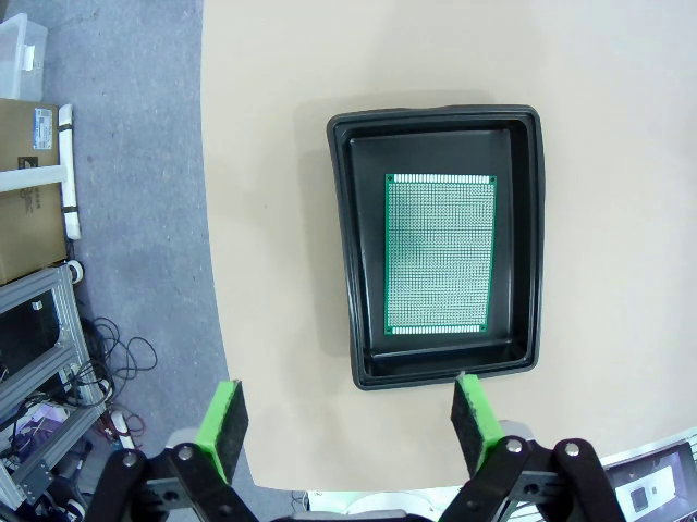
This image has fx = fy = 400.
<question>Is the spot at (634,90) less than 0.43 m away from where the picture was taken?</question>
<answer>Yes.</answer>
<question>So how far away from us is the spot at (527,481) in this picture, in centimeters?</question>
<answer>About 8.9 cm from the camera.</answer>
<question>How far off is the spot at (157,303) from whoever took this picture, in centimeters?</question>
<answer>Approximately 123.3 cm.</answer>
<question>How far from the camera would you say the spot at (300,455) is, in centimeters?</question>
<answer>About 33.3 cm from the camera.</answer>
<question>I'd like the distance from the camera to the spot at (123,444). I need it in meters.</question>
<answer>Roughly 1.416 m.</answer>
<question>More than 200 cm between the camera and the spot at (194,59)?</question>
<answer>No.</answer>
